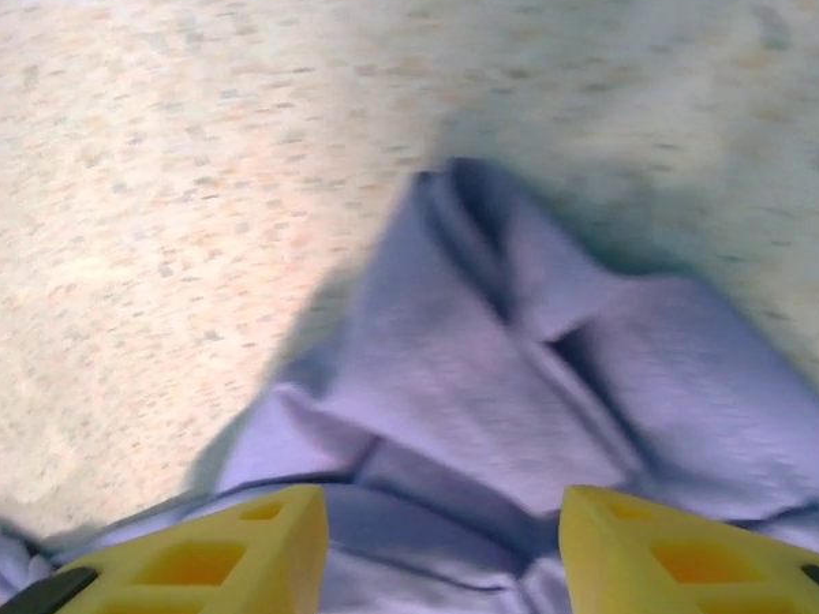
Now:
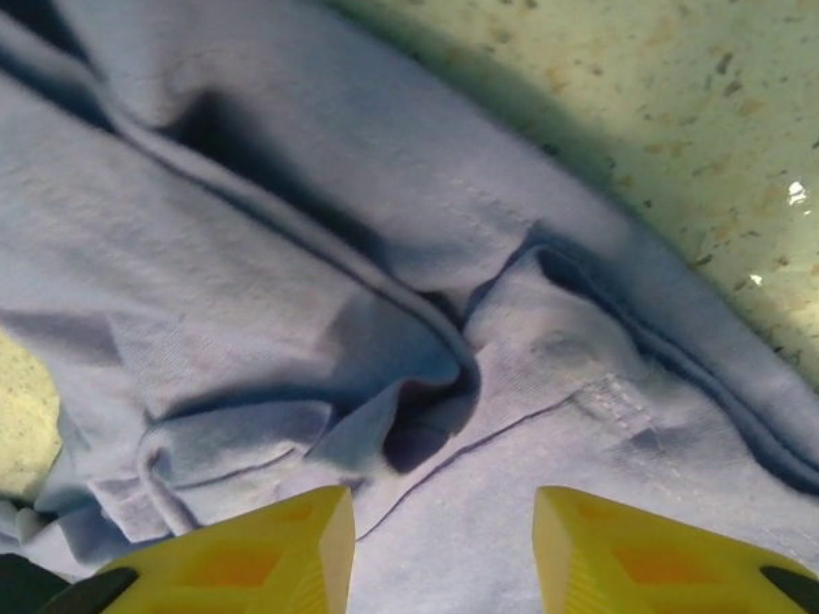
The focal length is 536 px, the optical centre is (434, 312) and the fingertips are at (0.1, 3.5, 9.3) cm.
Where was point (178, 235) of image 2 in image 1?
[513, 412]
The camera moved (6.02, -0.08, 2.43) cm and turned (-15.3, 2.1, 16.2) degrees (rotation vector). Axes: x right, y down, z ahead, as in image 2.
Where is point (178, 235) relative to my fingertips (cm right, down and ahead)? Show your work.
Match in image 1: (513, 412)
Lens distortion: small
Corrected for the turn = (513, 412) rotated by (15.3, -2.1, -16.2) degrees = (497, 246)
Parallax in x = 497 - 178 = 319 px
Pixels from centre = 497 - 434 = 63 px
Depth = (focal length · move right - pixels from centre · move ahead) / parallax = (536 · 6.02 - 63 · 2.43) / 319 = (3226.72 - 153.09) / 319 = 3073.63 / 319 = 9.6 cm
Right of the camera = (x - centre x) · depth / focal length = (178 - 434) · 9.6 / 536 = -4.6 cm
Down from the camera = (y - centre y) · depth / focal length = (235 - 312) · 9.6 / 536 = -1.4 cm
From the fingertips = (right, down, depth) - fingertips = (-4.6, -1.4, 9.6) - (0.1, 3.5, 9.3) = (-4.7, -4.9, 0.3) cm
Between the fingers? no
